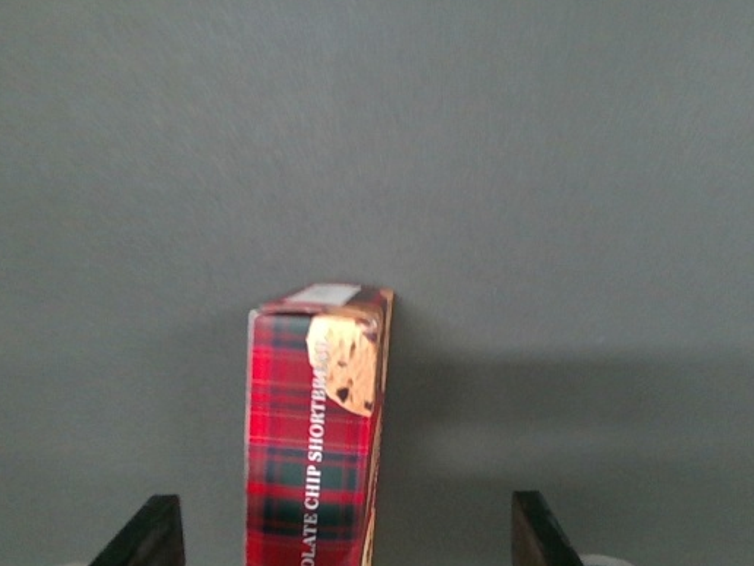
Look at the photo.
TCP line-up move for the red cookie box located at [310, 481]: Left by 0.2 inches, up by 0.8 inches.
